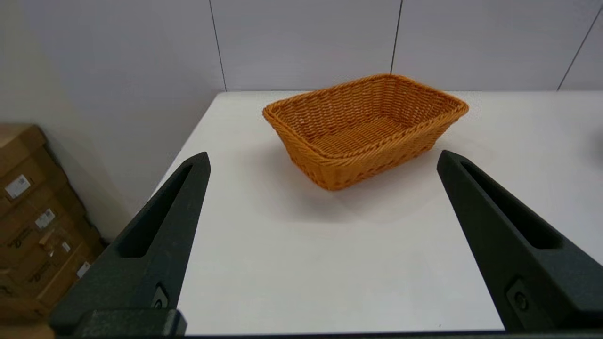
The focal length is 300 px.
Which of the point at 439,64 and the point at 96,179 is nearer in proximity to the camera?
the point at 439,64

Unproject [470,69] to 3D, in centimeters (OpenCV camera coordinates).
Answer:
(38.1, -24.0, 69.8)

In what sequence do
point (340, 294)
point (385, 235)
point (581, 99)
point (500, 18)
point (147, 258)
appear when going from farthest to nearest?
1. point (581, 99)
2. point (500, 18)
3. point (385, 235)
4. point (340, 294)
5. point (147, 258)

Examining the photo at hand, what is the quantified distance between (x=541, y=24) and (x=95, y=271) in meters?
0.859

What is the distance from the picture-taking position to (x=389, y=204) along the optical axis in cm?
43.3

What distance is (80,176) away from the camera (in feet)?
3.034

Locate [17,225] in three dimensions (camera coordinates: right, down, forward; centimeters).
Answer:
(-78.3, 14.2, 81.8)

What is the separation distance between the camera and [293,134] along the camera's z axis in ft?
1.363

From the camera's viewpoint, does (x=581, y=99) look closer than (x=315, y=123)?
No

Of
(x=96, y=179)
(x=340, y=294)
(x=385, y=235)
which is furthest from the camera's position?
(x=96, y=179)

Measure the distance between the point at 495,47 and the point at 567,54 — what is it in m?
0.168

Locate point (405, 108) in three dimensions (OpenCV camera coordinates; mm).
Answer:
(187, -123, 571)

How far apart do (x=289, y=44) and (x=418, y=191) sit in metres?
0.426

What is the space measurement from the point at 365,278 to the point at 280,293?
97 mm

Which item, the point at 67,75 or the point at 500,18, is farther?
the point at 67,75

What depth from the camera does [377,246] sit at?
1.231 ft

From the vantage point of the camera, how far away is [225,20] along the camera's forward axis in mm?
631

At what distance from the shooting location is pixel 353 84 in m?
0.556

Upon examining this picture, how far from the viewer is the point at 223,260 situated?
362 millimetres

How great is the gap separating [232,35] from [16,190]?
716 millimetres

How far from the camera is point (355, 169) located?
16.32 inches

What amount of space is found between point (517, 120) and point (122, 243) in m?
0.732

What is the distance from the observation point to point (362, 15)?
62.6 cm
